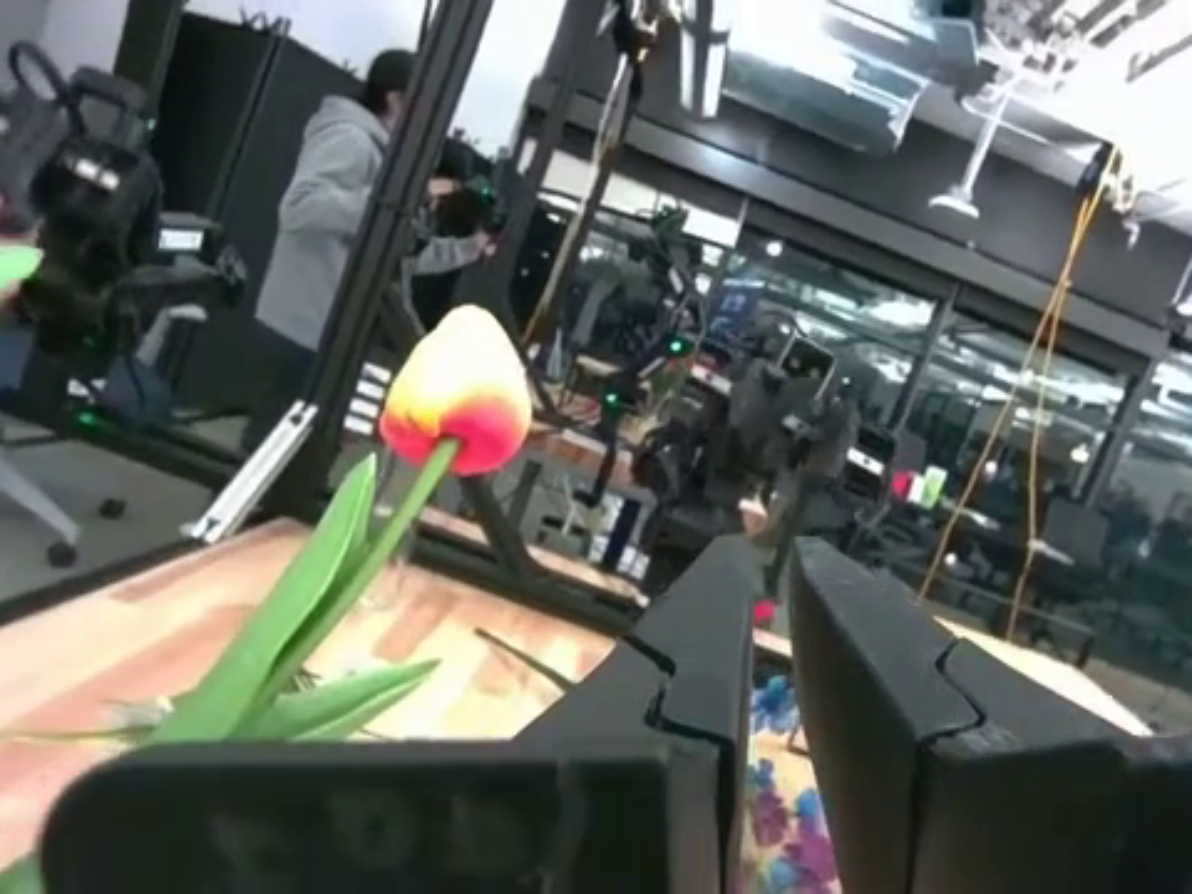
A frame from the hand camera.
Prompt: quick check: the tulip at pixel [455, 391] or the person at pixel [331, 185] closer to cam? Answer in a sentence.
Response: The tulip is nearer.

Prompt: The tulip at pixel [455, 391] less wide than 6 cm? Answer yes or no.
Response: Yes

